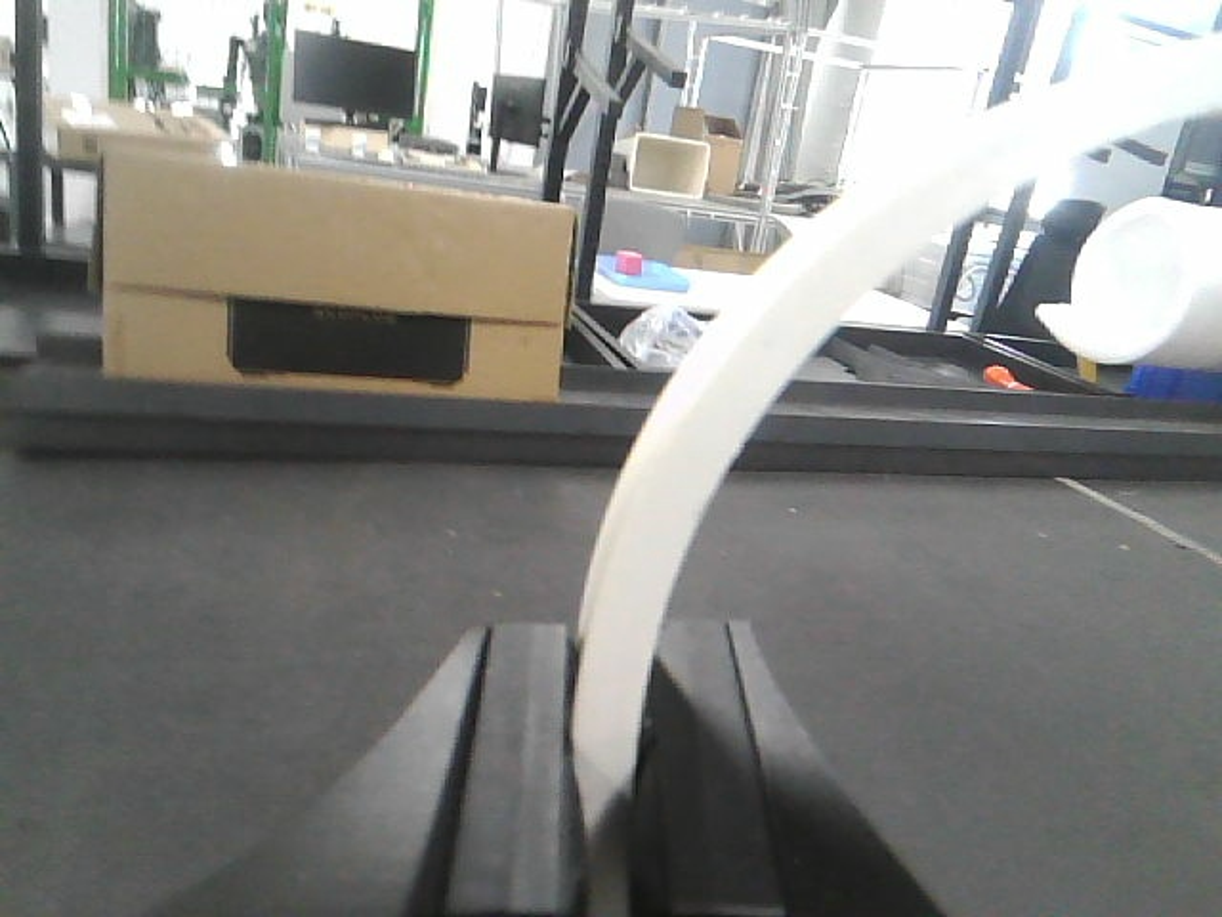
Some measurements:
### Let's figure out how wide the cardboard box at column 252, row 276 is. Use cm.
Around 21.1 cm.

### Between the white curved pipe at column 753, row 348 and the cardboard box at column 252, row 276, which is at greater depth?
The cardboard box.

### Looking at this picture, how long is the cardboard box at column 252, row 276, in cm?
Around 44.9 cm.

